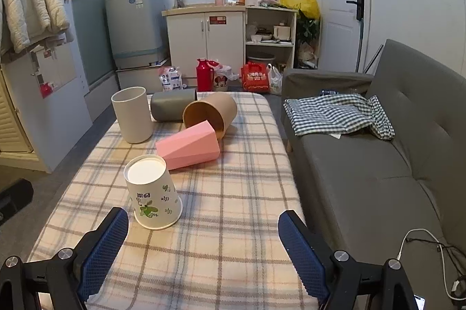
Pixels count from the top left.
(1) In this picture, how far from the camera is the plaid tablecloth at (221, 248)? Answer in centimetres.
Solution: Roughly 24.2 cm
(2) How long is the paper cup at its longest point? Answer in centimetres.
Solution: Roughly 10.2 cm
(3) Can you measure the paper cup at (153, 192) to the plaid tablecloth? Answer in centimetres.
Solution: Roughly 10.8 cm
